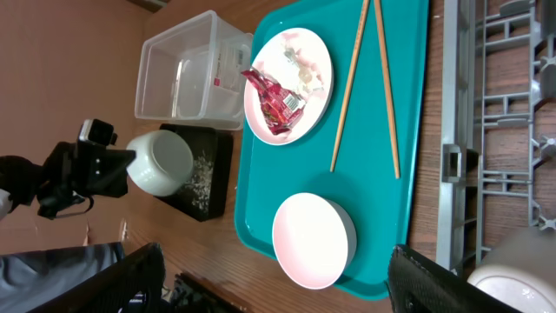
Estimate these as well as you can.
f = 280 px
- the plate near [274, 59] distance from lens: 19 inches
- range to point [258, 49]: 20 inches
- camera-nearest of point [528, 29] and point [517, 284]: point [517, 284]
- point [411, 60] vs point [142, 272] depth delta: 10 inches
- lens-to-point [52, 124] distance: 31 inches
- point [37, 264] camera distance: 35 inches
